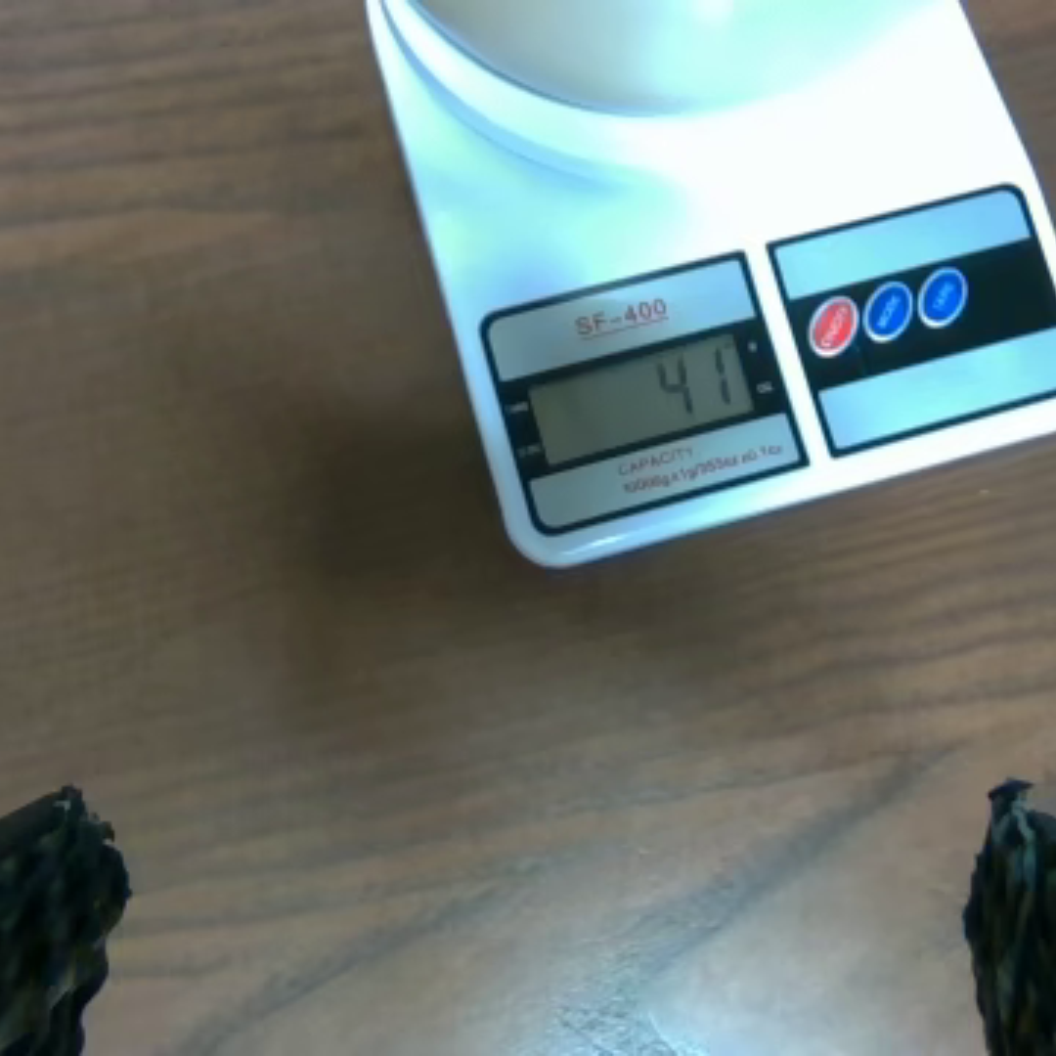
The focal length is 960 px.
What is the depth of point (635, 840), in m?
0.22
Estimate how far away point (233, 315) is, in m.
0.25
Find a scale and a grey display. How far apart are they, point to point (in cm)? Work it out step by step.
Scale: at (764, 306), depth ≈ 23.0 cm
Grey display: at (646, 397), depth ≈ 22.7 cm
Difference in the image plane ≈ 3.7 cm
Depth difference = 23.0 − 22.7 = 0.3 cm
Straight-line distance = √(difference in the image plane² + depth difference²) = √(3.7² + 0.3²) = 3.7 cm
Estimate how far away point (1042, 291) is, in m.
0.23
